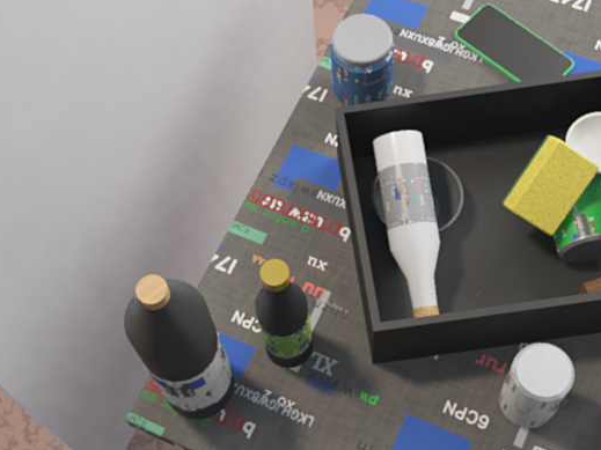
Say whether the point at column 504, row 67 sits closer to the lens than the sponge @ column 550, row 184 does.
No.
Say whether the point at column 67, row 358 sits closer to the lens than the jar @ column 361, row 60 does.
No.
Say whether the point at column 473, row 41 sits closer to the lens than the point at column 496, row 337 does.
No.
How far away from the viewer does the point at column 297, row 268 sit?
Approximately 1.29 m.
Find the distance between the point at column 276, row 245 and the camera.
Approximately 1.31 m.
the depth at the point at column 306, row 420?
Approximately 1.20 m.
